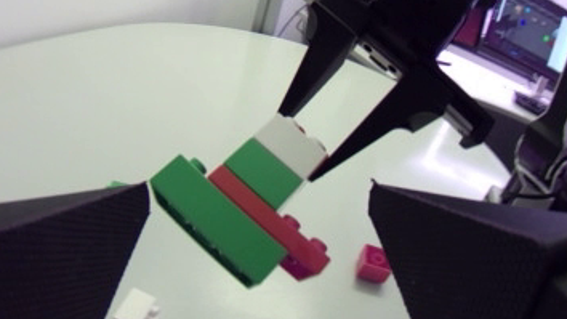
does the camera sit more than 0.5 meters from the spot at pixel (152, 265)
(Y/N) Answer: N
Depth to the spot at pixel (377, 45), please. Answer: 0.205 meters
I'm trying to figure out if the spot at pixel (60, 44) or the spot at pixel (372, 214) is closer to the camera. Which? Answer: The spot at pixel (372, 214)
Q: distance between the spot at pixel (346, 204) and the spot at pixel (60, 44)? Answer: 0.609 meters
How far is the spot at pixel (353, 37) from where the picture was taken? Answer: 0.188 meters
Estimate how far from the lens the spot at pixel (394, 50) is. Answer: 0.199 meters
